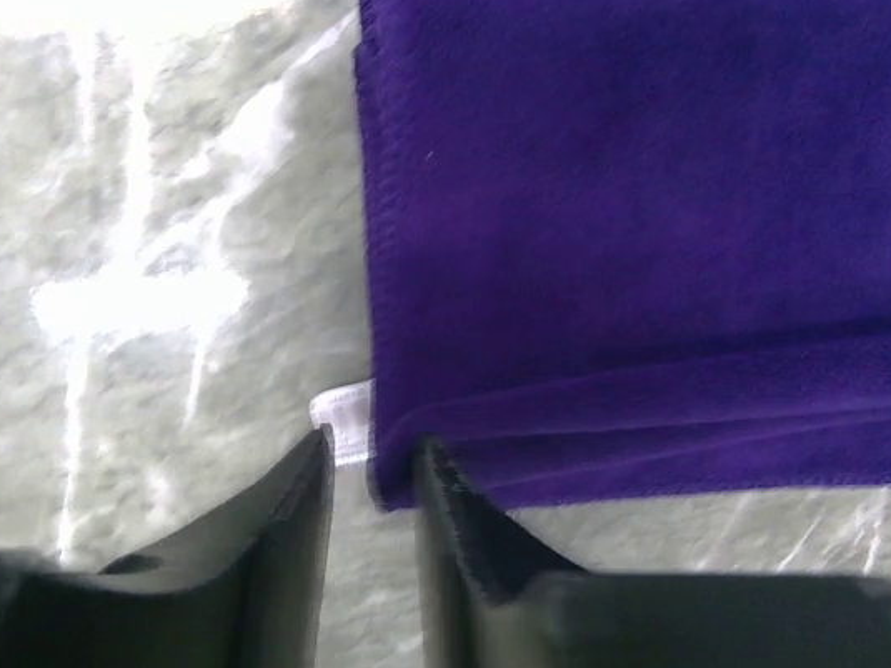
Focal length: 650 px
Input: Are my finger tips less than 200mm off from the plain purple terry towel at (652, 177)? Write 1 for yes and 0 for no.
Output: 1
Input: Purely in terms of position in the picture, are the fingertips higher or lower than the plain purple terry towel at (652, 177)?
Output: lower
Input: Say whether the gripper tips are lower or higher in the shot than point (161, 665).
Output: higher
